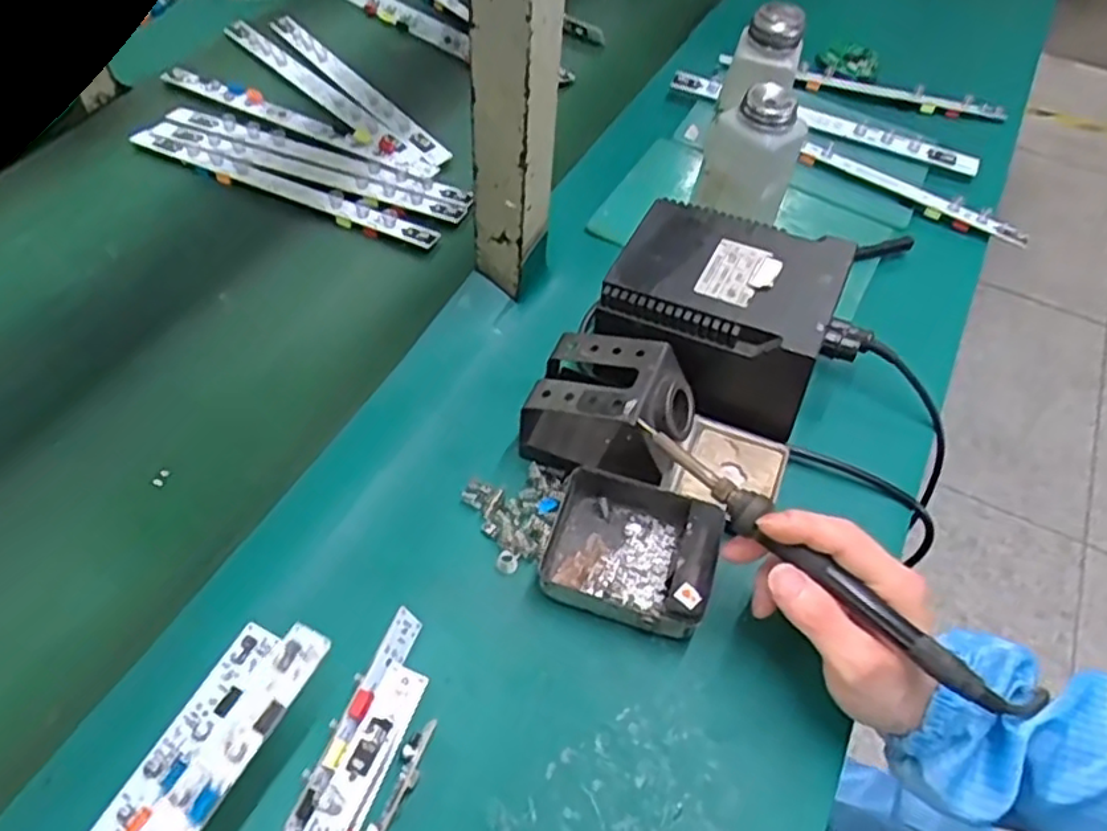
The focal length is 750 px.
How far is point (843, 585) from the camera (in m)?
0.36
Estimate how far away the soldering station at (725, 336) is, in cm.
51.0
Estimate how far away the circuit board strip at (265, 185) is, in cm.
62.3
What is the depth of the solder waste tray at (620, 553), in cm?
43.4
